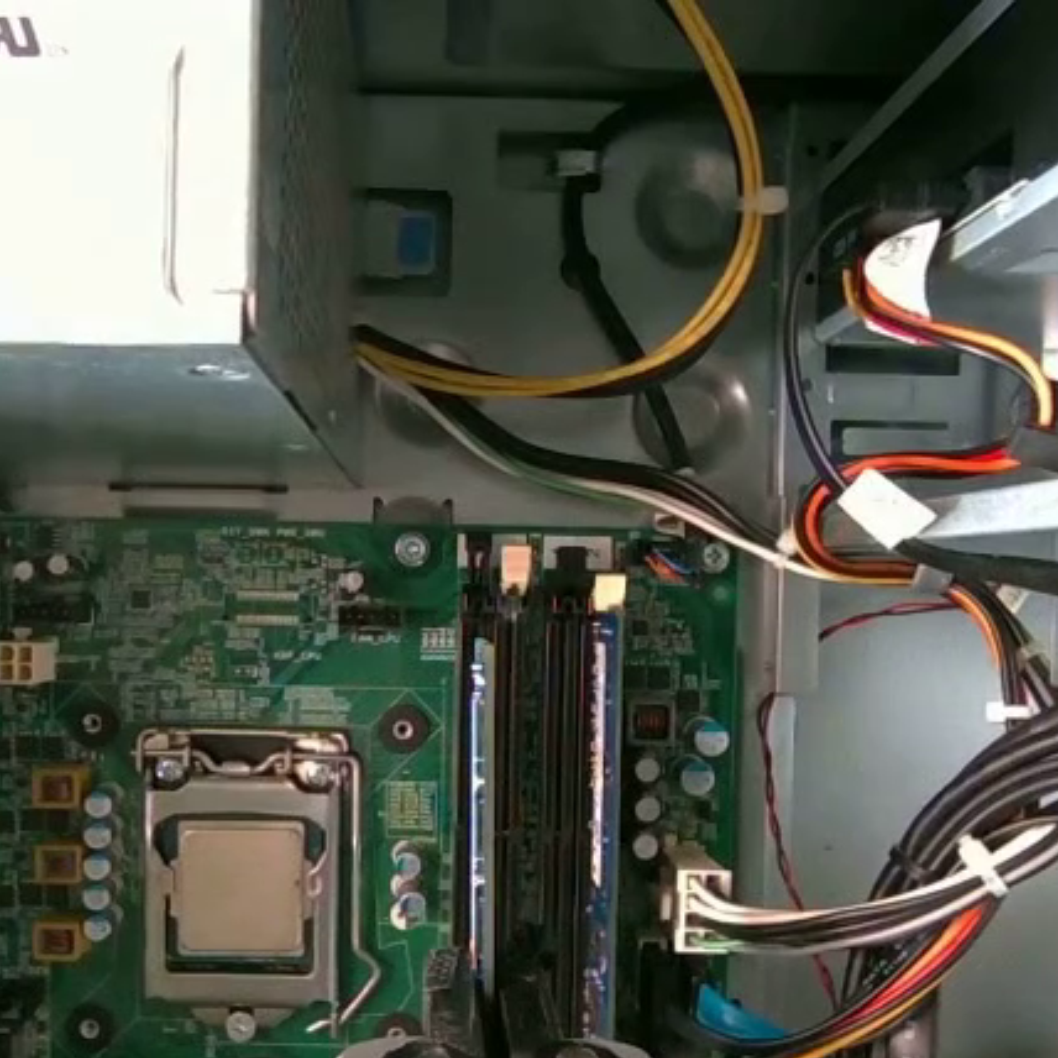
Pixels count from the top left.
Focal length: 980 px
<question>Would the NumPy slice img[:, :img.shape[1] // 2] include the CPU socket?</question>
<answer>yes</answer>
<question>Someone facing the camera is told to glance toward the CPU socket. With 12 o'clock straight ahead, should they glance nearer 3 o'clock or 9 o'clock?</question>
<answer>3 o'clock</answer>
